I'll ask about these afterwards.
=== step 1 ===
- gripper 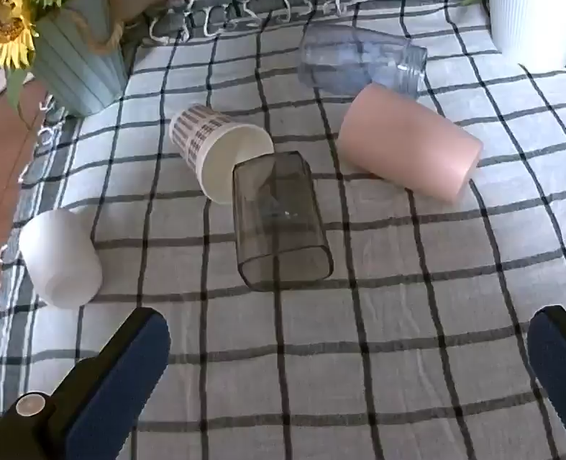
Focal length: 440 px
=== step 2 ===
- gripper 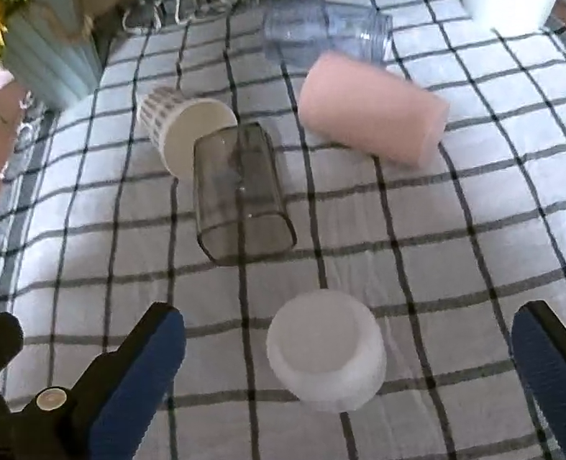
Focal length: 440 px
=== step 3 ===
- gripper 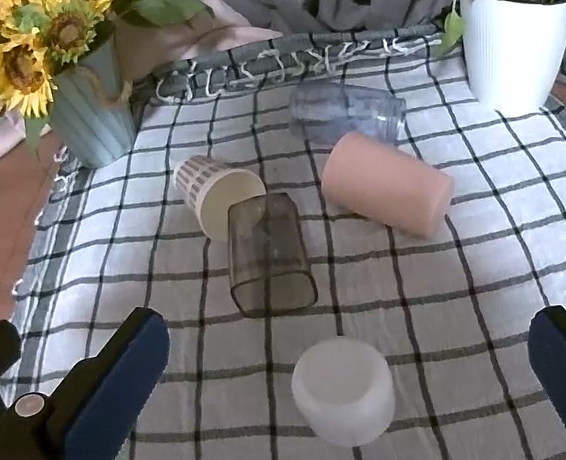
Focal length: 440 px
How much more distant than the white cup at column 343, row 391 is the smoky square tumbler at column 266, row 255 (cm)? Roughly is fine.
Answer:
It's 9cm farther away.
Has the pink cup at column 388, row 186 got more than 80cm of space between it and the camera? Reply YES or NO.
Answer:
NO.
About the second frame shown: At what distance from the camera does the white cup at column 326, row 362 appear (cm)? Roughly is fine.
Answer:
Maybe 23cm.
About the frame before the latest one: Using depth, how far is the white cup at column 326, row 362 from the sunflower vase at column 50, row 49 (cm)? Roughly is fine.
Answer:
That's roughly 46cm.
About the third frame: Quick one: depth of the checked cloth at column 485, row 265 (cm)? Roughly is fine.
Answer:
The checked cloth at column 485, row 265 sits about 36cm away.
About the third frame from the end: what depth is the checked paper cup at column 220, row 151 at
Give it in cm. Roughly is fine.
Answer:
Around 36cm.
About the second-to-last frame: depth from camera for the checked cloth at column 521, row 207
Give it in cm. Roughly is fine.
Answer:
Somewhere near 31cm.
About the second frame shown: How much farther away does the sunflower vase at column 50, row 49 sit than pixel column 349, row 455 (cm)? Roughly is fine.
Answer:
By about 19cm.
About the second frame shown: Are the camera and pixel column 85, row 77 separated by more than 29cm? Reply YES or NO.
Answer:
YES.
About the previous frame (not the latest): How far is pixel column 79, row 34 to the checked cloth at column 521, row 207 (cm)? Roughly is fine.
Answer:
roughly 50cm
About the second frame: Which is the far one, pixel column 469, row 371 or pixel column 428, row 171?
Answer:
The more distant is pixel column 428, row 171.
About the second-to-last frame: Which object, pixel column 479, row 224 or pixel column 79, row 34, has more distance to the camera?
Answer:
Pixel column 79, row 34 is further.
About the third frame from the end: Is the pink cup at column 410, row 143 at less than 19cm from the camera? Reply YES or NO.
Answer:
NO.
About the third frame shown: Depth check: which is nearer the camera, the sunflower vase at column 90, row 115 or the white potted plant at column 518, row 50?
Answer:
The white potted plant.
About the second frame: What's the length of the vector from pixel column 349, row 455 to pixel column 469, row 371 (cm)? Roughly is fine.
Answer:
Straight line: 9cm.
